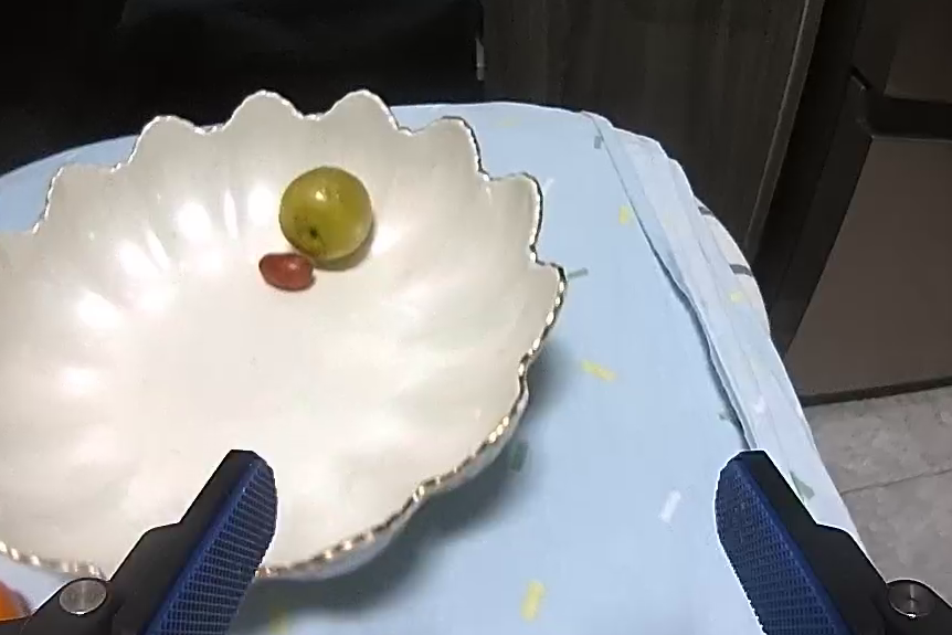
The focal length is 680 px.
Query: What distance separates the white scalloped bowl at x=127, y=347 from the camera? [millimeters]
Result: 312 millimeters.
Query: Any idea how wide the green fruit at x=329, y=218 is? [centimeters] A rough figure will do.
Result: 5 centimeters.
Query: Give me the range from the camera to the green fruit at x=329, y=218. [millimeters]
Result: 330 millimeters.
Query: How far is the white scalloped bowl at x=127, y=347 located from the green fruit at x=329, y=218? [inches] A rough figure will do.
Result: 5 inches.
